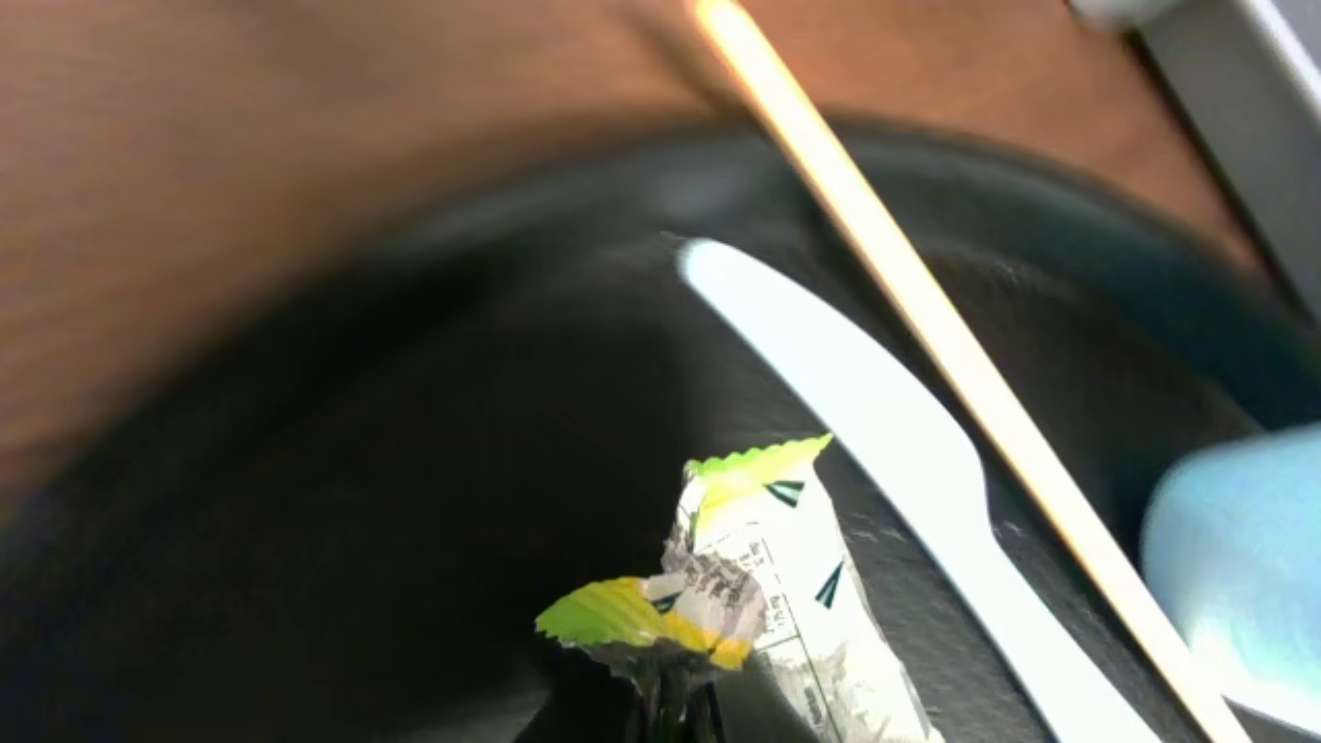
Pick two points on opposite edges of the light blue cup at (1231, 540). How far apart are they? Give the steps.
Physical span: about 5.3 cm
Endpoints: (1231, 444), (1231, 698)
Apparent span = 698 - 444 = 254 px
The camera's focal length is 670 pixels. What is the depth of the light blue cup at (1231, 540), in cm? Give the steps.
Depth = focal length * physical span / apparent span = 670 * 5.3 / 254 = 14.0 cm
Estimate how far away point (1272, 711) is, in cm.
13.1
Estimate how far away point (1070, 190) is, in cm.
15.1
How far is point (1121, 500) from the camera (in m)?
0.159
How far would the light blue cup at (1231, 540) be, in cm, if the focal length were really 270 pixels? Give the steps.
Depth = focal length * physical span / apparent span = 270 * 5.3 / 254 = 5.6 cm
